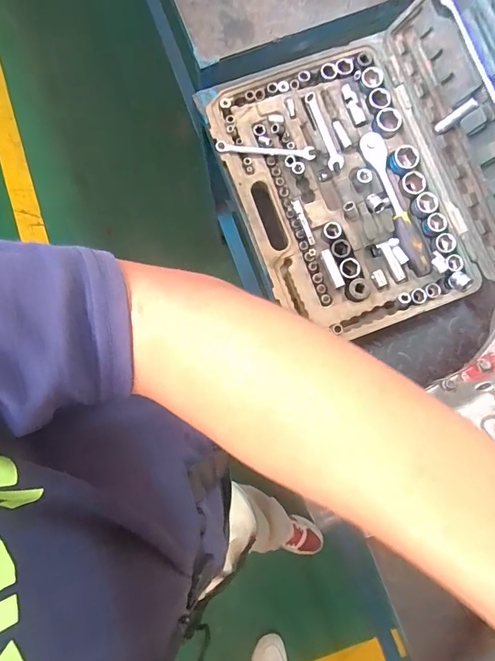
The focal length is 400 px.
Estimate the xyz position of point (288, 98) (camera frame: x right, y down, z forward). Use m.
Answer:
(0.070, -0.393, 0.677)

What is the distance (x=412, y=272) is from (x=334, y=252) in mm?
134

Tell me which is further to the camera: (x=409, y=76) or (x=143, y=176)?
(x=143, y=176)

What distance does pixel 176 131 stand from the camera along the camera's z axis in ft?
4.271

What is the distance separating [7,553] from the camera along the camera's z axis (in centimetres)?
20.7

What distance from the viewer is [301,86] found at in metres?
0.686

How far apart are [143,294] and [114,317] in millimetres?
17

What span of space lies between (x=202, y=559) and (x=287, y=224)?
496mm

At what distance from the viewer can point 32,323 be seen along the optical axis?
165 mm

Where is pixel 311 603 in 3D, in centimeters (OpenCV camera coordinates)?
(19.4, 82.5, 121.2)

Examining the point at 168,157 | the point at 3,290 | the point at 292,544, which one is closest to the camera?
the point at 3,290

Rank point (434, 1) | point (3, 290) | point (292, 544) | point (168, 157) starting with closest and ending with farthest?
point (3, 290) < point (434, 1) < point (292, 544) < point (168, 157)

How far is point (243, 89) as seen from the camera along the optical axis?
0.680m

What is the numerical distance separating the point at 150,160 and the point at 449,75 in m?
1.007

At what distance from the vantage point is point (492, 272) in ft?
2.165

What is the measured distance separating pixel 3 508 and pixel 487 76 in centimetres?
80.7

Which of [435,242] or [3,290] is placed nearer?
[3,290]

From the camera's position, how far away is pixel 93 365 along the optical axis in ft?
0.581

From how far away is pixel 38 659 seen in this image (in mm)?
202

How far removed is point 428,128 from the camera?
68.3cm

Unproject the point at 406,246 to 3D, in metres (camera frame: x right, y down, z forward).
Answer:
(0.260, -0.138, 0.656)

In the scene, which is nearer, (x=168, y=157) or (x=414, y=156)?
(x=414, y=156)

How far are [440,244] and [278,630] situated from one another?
1.184m
